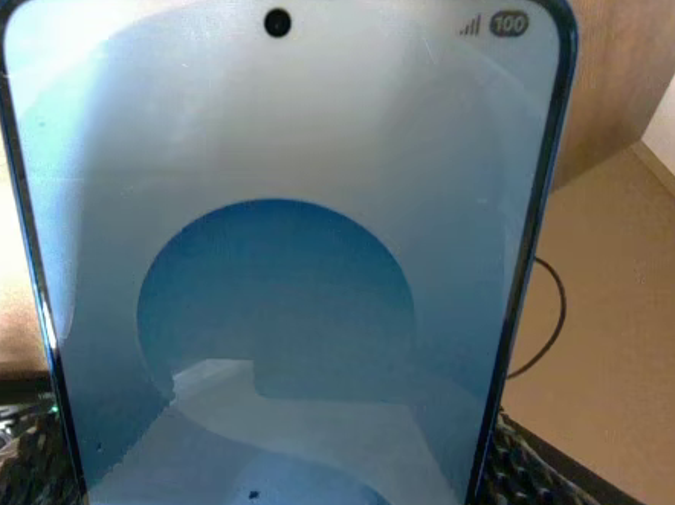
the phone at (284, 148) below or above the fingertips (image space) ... Above.
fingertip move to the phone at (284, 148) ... Right by 0.002 metres / up by 0.057 metres / back by 0.003 metres.
